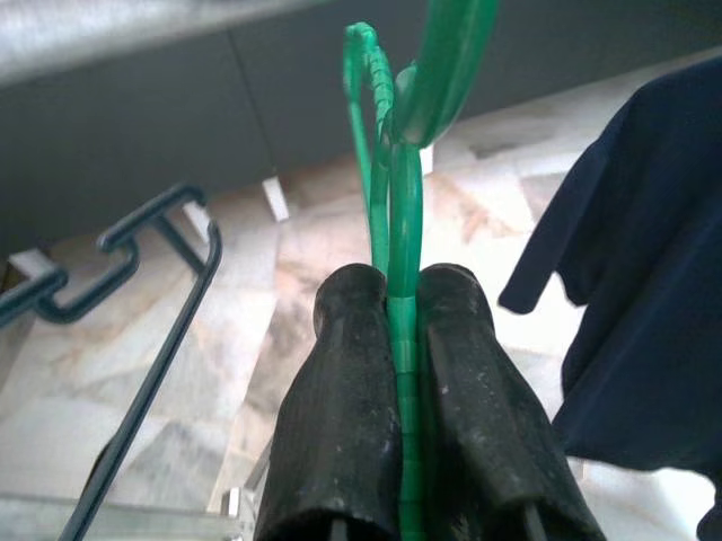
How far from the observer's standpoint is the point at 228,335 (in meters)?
0.997

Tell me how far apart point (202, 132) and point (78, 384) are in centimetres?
60.6

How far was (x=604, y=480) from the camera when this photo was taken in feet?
2.392

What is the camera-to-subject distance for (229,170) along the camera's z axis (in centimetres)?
92.2

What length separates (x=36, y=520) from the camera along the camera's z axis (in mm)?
237

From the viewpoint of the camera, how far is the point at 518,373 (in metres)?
0.068

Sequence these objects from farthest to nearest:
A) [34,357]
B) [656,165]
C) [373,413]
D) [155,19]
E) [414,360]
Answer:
1. [34,357]
2. [155,19]
3. [656,165]
4. [414,360]
5. [373,413]

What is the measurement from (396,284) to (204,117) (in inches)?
33.66

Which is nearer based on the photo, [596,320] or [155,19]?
[596,320]

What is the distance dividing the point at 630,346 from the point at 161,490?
80.1 cm

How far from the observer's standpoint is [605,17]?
36.07 inches

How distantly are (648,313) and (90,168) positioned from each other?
0.914 metres

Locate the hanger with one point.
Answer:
(398,242)

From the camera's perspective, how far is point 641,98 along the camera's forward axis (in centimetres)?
29.0

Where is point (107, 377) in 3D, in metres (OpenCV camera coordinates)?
(-0.555, 0.225, 0.970)

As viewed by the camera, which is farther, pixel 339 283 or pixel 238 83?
pixel 238 83

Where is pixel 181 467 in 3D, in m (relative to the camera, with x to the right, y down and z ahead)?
(-0.341, 0.361, 0.834)

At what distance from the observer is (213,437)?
0.863m
